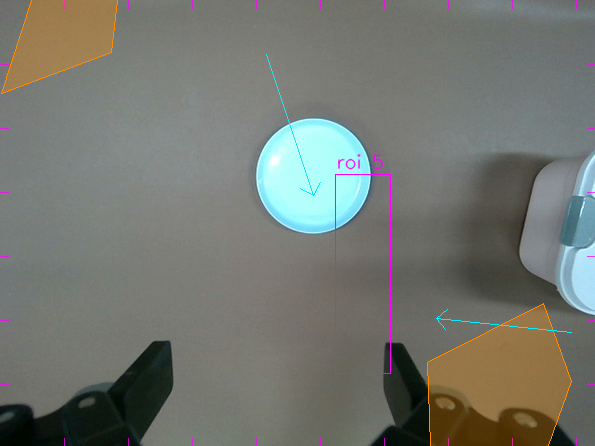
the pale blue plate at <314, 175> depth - 598 mm
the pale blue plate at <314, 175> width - 189 mm
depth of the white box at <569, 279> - 472 mm
